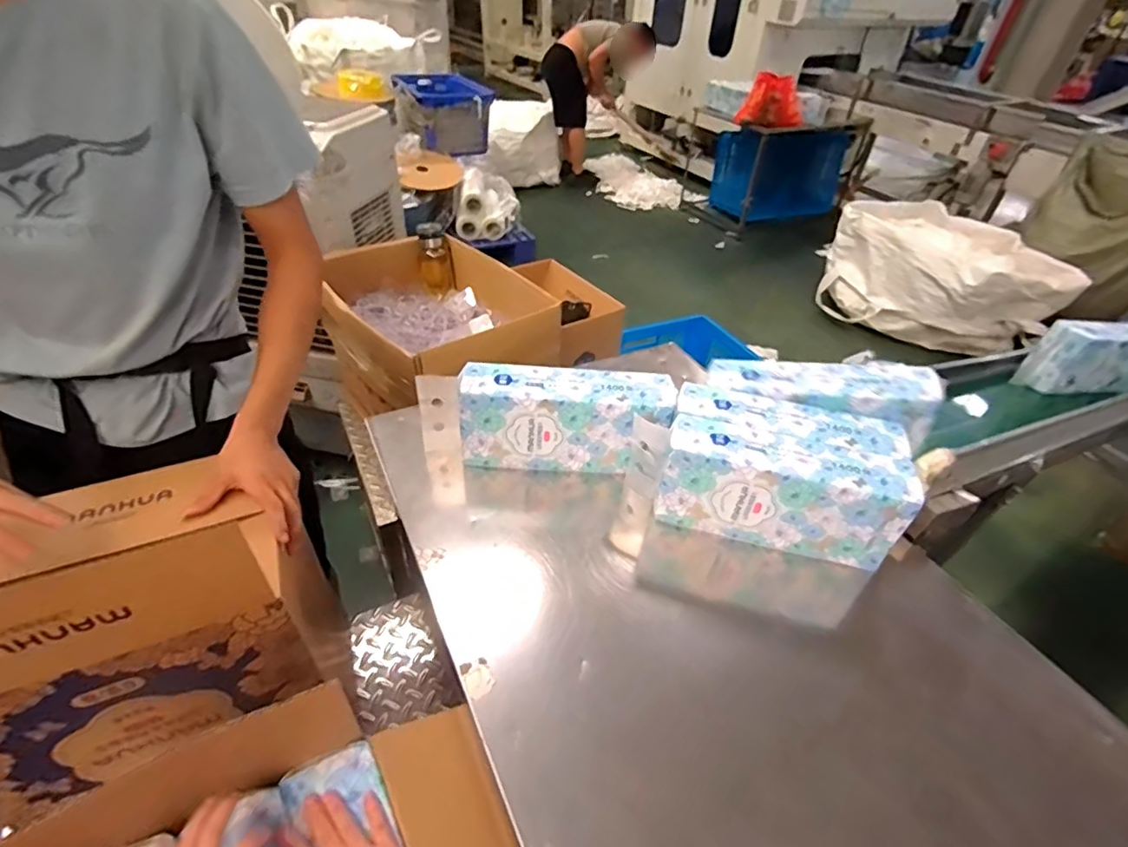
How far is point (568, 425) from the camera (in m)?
0.874
